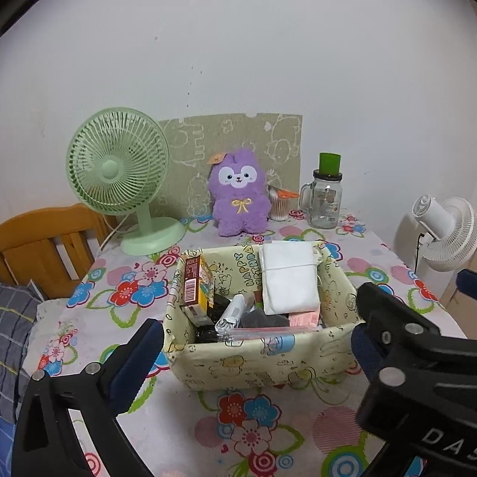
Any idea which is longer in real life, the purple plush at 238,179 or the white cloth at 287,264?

the purple plush

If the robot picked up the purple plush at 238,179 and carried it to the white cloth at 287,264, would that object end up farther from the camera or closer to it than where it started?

closer

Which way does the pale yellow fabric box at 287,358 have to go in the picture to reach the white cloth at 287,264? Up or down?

up

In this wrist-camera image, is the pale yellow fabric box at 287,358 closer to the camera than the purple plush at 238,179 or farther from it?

closer

